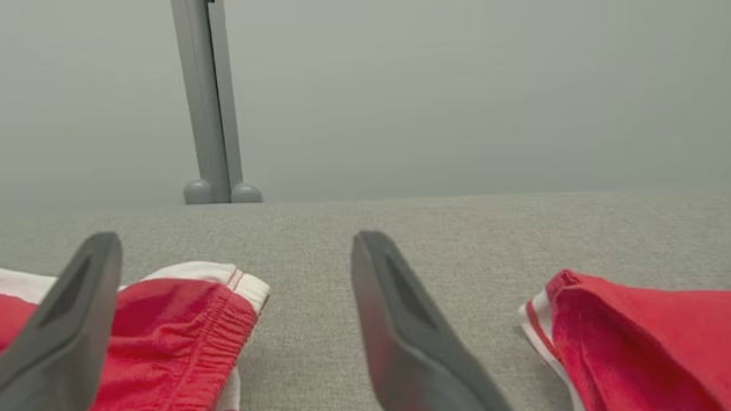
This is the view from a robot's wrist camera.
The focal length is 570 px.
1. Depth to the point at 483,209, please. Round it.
43 centimeters
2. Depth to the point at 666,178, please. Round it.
76 centimeters
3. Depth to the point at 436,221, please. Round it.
41 centimeters
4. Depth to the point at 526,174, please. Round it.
75 centimeters
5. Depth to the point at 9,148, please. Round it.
71 centimeters
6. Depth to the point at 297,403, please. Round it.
25 centimeters
